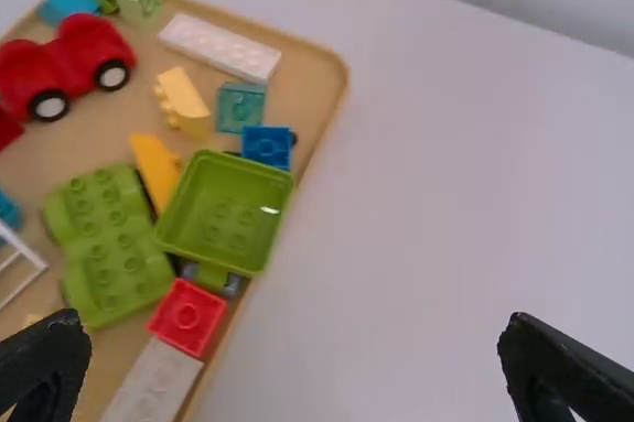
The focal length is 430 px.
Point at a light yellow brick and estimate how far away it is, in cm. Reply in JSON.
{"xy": [183, 104], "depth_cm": 29.2}
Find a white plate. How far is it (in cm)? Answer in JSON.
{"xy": [221, 47], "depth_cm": 34.6}
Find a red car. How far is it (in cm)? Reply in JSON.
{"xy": [63, 66], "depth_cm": 31.5}
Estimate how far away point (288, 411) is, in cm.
23.6
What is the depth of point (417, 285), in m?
0.272
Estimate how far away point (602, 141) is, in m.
0.333
